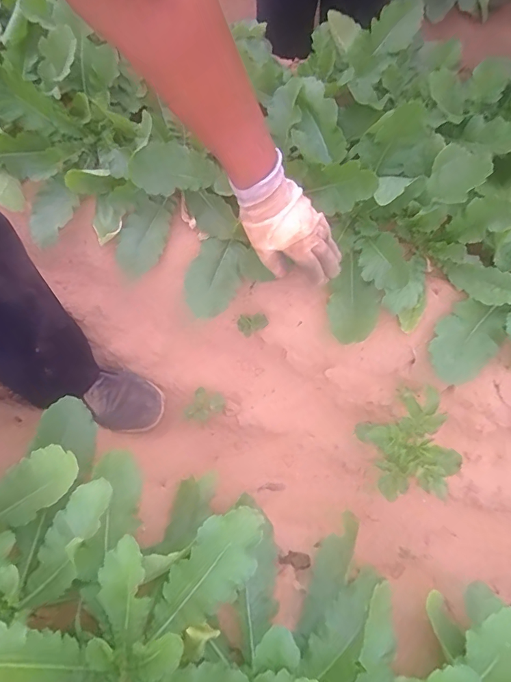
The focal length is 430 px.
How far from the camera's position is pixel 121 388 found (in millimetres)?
749

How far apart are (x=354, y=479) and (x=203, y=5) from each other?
666mm

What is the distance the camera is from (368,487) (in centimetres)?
72.0

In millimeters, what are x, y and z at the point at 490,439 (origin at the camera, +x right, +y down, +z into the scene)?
(361, 150, 671)

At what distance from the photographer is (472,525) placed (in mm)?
694

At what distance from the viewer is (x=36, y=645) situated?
1.393 ft

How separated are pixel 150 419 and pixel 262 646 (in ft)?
1.234

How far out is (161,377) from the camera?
2.535 ft

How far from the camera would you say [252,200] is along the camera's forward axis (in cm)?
47.0

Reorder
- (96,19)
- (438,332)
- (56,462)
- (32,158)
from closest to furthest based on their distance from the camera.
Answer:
(96,19) < (56,462) < (438,332) < (32,158)

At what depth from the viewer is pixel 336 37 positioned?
2.356 ft

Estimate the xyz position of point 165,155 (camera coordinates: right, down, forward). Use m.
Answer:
(-0.129, -0.267, 0.611)

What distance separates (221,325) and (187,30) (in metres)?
0.432

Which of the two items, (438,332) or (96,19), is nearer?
(96,19)

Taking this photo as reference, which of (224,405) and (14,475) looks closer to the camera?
(14,475)

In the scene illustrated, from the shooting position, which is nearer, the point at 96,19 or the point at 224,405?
the point at 96,19

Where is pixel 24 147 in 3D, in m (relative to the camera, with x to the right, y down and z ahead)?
(-0.374, -0.315, 0.686)

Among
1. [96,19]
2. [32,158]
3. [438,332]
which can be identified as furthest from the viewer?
[32,158]

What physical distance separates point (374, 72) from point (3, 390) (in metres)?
0.849

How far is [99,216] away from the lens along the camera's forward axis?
26.27 inches

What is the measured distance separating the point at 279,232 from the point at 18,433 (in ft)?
1.714

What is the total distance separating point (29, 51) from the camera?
0.699 m

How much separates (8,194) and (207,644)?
0.681 metres
